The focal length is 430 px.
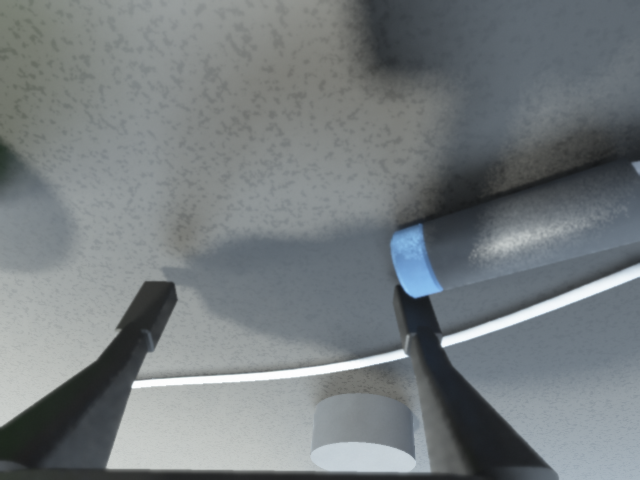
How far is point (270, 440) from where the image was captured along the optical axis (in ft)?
0.797

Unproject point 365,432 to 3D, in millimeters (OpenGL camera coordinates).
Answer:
(19, -80, -179)

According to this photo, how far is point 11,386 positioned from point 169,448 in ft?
0.321

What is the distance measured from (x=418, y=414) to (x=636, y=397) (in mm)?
88

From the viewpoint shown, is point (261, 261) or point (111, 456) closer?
point (261, 261)

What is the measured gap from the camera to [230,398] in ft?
0.677

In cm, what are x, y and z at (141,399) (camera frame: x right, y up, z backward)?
(-9.0, -8.0, -21.6)

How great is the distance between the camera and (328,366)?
0.563 feet

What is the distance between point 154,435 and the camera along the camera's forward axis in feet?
0.831

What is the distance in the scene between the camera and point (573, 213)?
0.293ft

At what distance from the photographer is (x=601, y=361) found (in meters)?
0.156

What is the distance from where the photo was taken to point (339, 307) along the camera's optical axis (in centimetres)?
14.5

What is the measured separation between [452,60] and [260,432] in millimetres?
215

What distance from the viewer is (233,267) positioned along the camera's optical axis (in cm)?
13.5

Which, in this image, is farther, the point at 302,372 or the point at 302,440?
the point at 302,440

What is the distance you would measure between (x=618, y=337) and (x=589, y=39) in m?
0.108

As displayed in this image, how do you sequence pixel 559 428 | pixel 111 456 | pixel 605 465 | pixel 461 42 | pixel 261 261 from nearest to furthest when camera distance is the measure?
1. pixel 461 42
2. pixel 261 261
3. pixel 559 428
4. pixel 605 465
5. pixel 111 456
